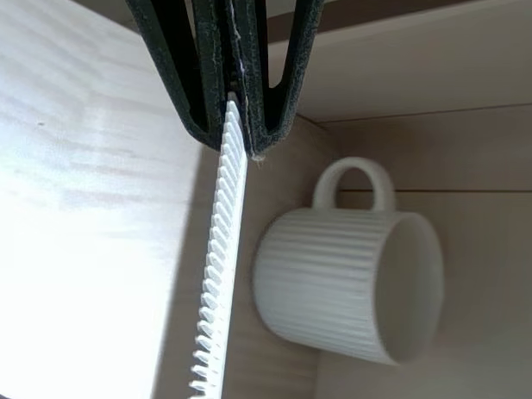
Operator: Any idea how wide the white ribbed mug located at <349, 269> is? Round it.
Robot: ~12 centimeters.
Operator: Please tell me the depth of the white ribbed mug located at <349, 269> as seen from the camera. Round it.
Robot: ~33 centimeters.
